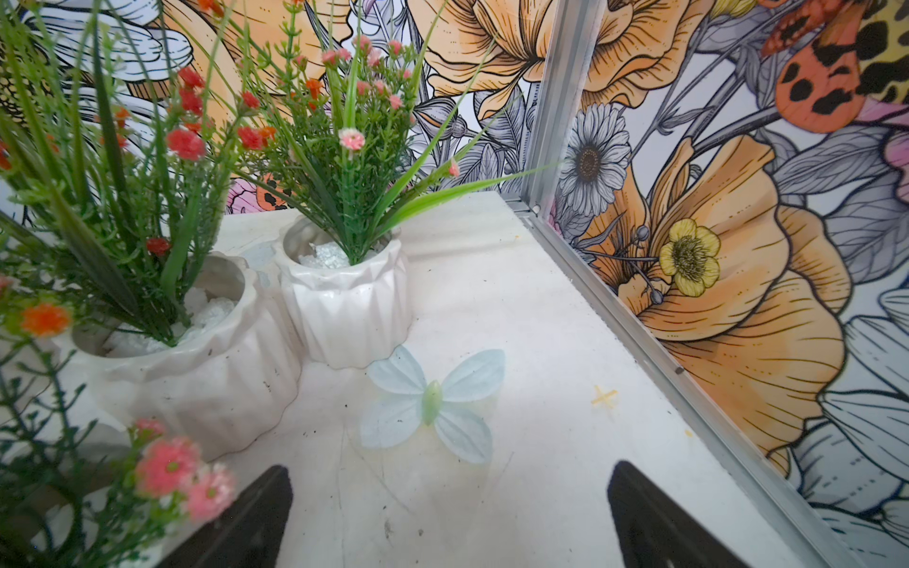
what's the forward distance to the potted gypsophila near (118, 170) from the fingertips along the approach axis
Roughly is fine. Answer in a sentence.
The approach depth from the fingertips to the potted gypsophila near (118, 170) is about 3 inches.

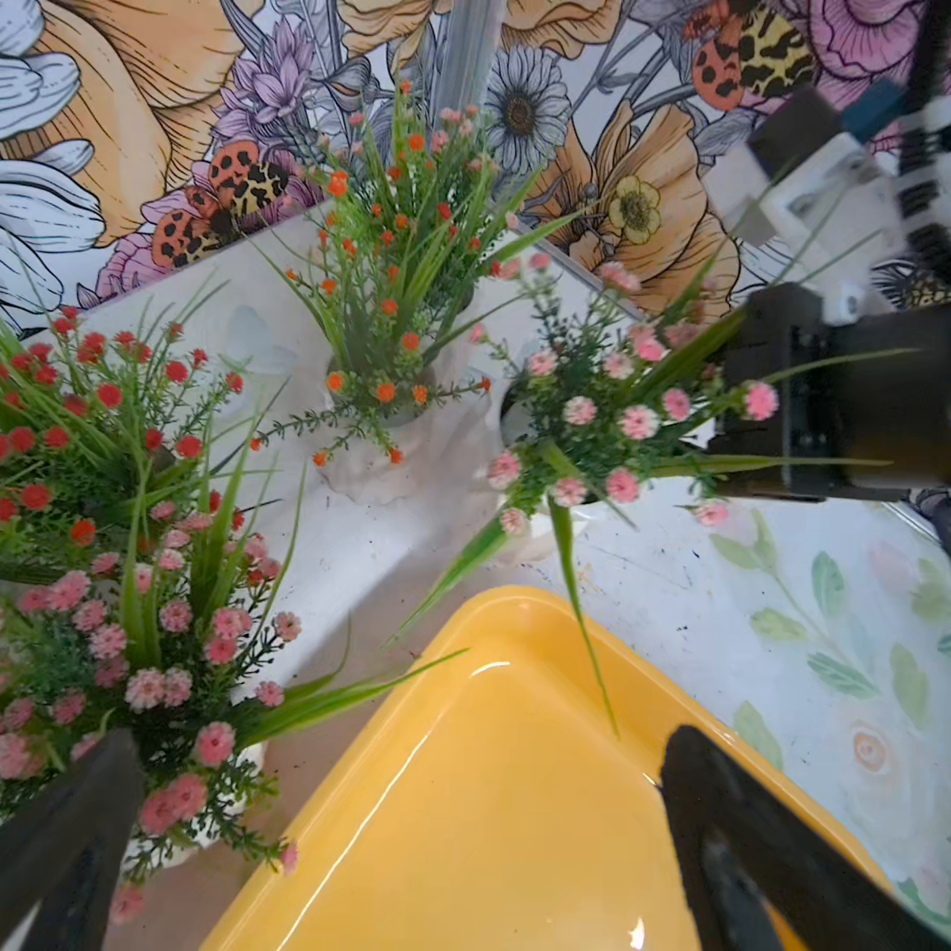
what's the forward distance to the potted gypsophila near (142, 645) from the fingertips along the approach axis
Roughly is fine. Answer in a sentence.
The approach depth from the fingertips to the potted gypsophila near (142, 645) is about 3 inches.

